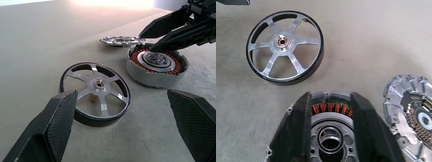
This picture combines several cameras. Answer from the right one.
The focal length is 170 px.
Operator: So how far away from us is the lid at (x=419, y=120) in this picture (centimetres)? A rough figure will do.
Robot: 15 cm
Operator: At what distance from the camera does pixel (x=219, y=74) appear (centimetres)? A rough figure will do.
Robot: 17 cm
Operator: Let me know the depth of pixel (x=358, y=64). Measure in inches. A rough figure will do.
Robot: 8 in
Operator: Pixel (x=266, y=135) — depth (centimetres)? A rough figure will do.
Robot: 14 cm
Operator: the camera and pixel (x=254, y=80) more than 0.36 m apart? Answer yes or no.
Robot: No
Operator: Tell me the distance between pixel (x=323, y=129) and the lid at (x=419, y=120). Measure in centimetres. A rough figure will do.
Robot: 8 cm
